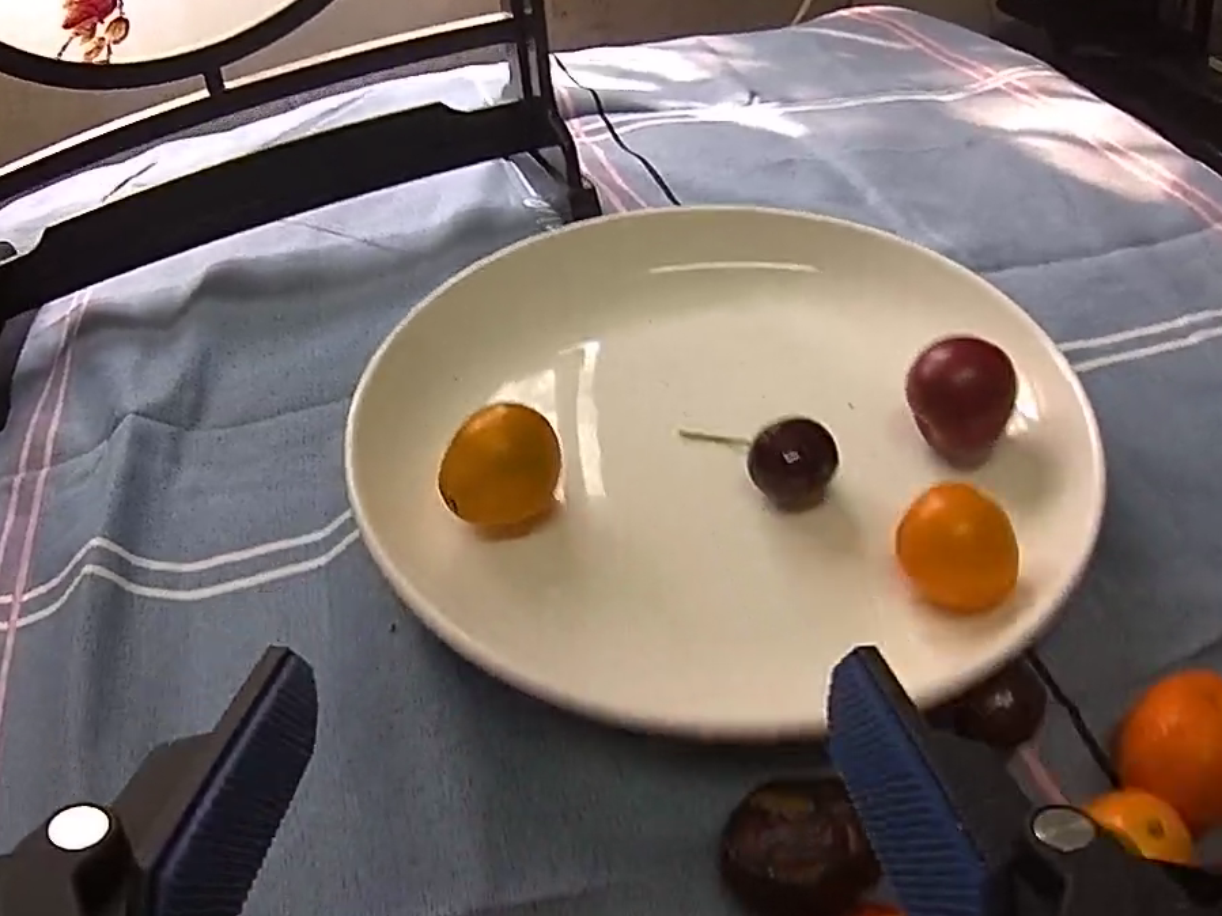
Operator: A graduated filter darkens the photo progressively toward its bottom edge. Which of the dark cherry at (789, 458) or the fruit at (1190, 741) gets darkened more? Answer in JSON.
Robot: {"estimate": "the fruit"}
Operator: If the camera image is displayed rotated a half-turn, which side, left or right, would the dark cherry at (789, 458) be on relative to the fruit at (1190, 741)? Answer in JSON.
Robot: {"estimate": "right"}
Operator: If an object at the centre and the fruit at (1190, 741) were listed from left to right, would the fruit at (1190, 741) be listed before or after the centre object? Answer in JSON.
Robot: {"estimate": "after"}
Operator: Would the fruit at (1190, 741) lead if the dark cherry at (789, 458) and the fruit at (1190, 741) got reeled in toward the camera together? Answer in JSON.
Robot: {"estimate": "yes"}
